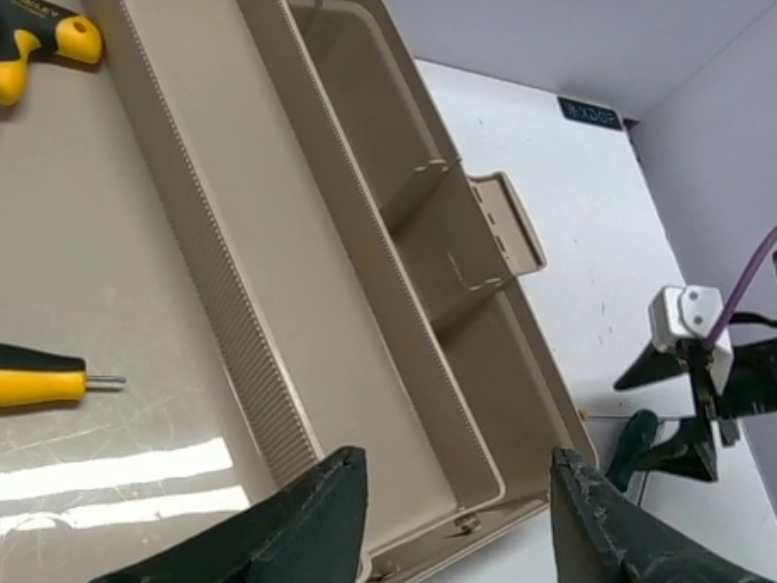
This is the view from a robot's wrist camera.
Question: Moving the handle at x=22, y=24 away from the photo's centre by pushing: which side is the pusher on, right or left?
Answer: right

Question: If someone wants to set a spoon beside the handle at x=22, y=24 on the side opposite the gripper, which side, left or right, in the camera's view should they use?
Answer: left

